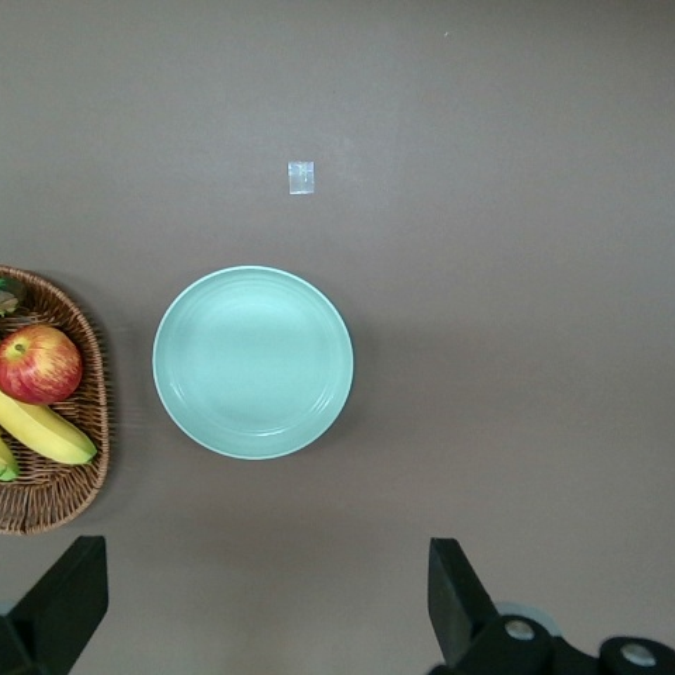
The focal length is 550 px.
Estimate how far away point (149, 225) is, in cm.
53.6
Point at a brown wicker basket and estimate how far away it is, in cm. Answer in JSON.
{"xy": [51, 492], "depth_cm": 57.8}
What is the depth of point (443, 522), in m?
0.60
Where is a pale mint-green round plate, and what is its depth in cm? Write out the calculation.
Position in the image: (253, 348)
Opposite edges: (153, 362), (352, 362)
Apparent size = 352 - 153 = 199 px
Actual size: about 19.7 cm
Distance from the camera = focal length * actual size / apparent size = 550 * 19.7 / 199 = 54.4 cm
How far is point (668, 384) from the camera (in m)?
0.57
